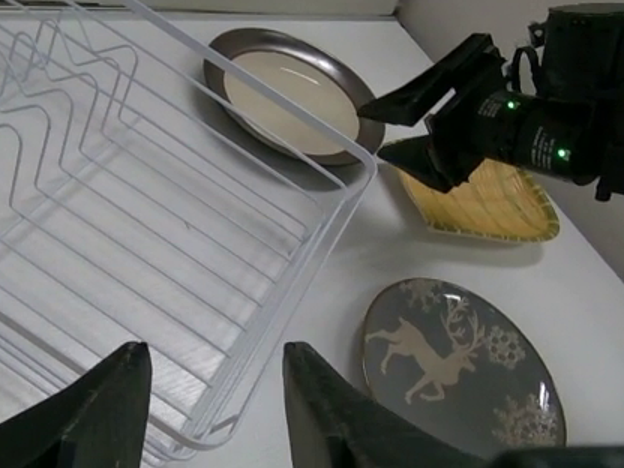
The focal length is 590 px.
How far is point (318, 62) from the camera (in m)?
0.731
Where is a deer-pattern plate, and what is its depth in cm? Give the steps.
Position in the image: (447, 362)
Endpoints: (367, 315), (564, 427)
Apparent size = sqrt((564 - 367)**2 + (427 - 315)**2) = 227 px
True size ~ 21.1 cm
Depth = focal length * true size / apparent size = 590 * 21.1 / 227 = 54.8 cm
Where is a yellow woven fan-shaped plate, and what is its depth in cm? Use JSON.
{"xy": [500, 204], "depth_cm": 69.8}
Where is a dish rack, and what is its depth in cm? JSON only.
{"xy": [20, 162], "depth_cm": 50.9}
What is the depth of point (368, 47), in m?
0.851
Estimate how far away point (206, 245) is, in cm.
52.9
